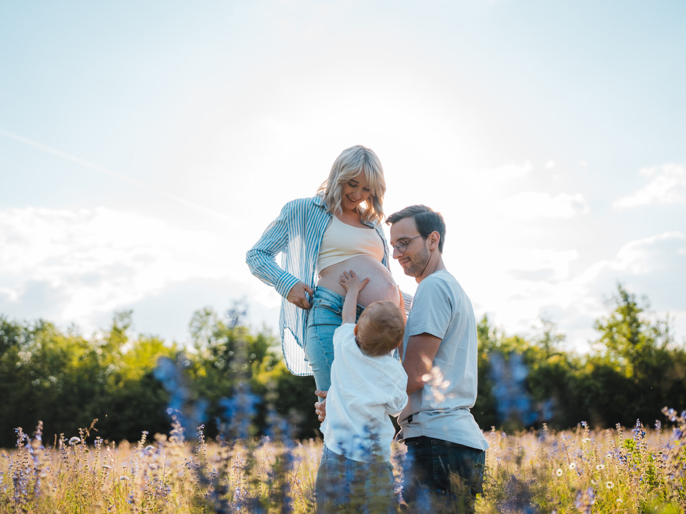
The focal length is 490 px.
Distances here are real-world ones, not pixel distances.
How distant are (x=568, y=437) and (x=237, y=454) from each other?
4.13m

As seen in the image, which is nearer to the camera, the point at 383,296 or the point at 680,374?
the point at 383,296

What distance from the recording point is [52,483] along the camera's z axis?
352cm

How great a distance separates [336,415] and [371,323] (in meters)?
0.54

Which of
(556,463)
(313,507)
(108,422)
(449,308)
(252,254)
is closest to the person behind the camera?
(313,507)

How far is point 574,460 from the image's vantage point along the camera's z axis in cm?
477

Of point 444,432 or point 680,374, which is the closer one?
point 444,432

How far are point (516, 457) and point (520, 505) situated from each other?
0.26 m

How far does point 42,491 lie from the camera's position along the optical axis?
3202 millimetres

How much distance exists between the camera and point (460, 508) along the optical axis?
2.41 meters

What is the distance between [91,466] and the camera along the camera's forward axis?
4311 millimetres

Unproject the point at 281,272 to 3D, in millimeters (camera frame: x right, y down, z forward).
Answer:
(-412, 101, 3319)

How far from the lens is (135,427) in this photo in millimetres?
20747

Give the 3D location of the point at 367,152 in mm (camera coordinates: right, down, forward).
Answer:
(169, -724, 3424)

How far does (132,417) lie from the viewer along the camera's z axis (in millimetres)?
20450

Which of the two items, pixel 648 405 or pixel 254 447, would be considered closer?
pixel 254 447

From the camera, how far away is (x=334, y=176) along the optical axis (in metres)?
3.52

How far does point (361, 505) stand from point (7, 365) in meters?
29.4

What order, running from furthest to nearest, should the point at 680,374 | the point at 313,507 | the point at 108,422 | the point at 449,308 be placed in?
1. the point at 108,422
2. the point at 680,374
3. the point at 449,308
4. the point at 313,507

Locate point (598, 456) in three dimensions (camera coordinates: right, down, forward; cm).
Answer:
(266, 207, 522)

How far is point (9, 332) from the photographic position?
28921 mm

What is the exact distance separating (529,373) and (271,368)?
13.1 meters

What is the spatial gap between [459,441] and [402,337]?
2.09 ft
